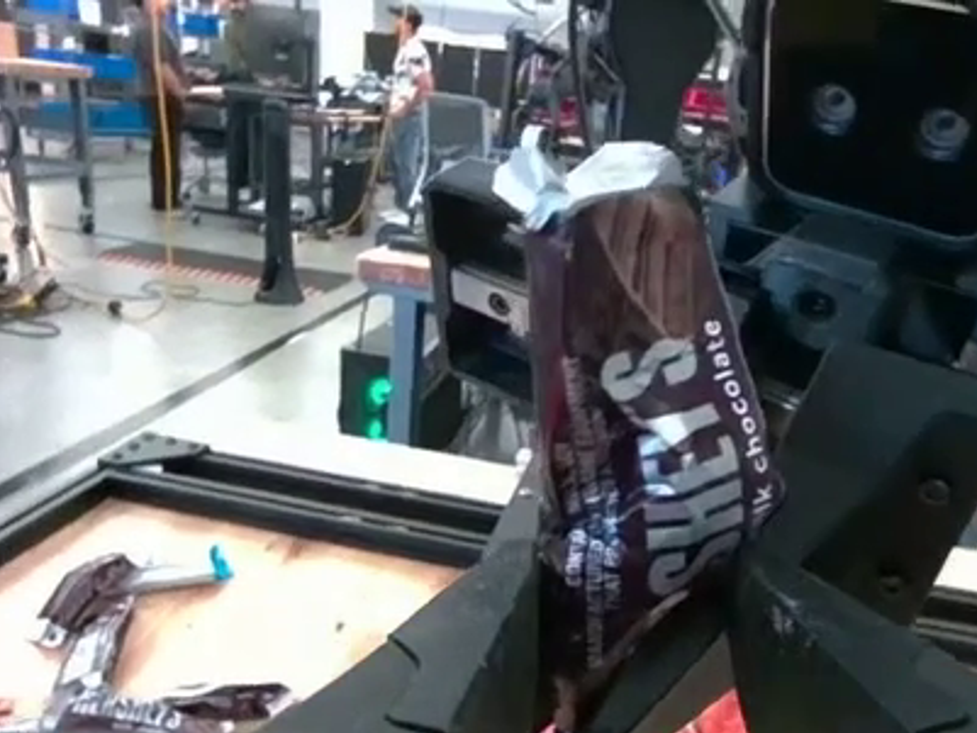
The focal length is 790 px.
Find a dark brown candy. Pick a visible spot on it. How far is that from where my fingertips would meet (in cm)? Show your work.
Where the fingertips would meet: pixel (643, 582), depth ≈ 11.0 cm
Dark brown candy: pixel (654, 441), depth ≈ 9.9 cm
Ahead = object depth - fingertip depth = 9.9 - 11.0 = -1.1 cm
Right of the fingertips ≈ 0.0 cm
Down from the fingertips ≈ -1.9 cm
Total distance = √(ahead² + right² + down²) = √((-1.1)² + 0.0² + (-1.9)²) = 2.2 cm
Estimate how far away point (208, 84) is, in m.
4.725
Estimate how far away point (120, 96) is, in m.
4.727
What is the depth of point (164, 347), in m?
3.501
